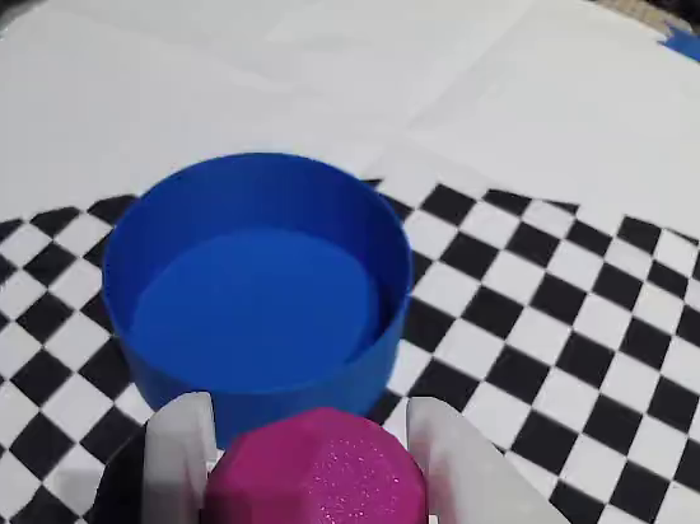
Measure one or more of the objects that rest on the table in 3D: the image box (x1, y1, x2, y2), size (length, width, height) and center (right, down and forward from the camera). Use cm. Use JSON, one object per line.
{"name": "blue round container", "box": [103, 154, 411, 448], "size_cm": [10.1, 9.9, 3.9], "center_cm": [-3.2, 1.2, 23.8]}

